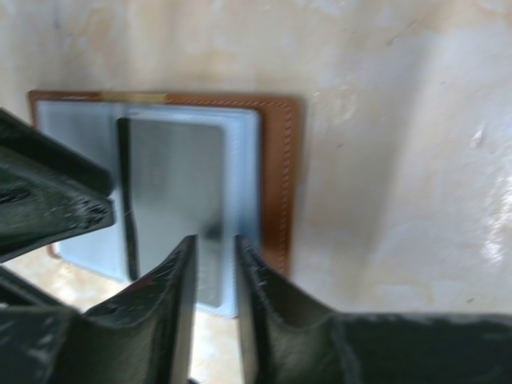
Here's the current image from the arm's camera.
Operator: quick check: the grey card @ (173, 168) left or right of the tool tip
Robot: left
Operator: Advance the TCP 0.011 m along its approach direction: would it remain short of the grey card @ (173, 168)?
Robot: Yes
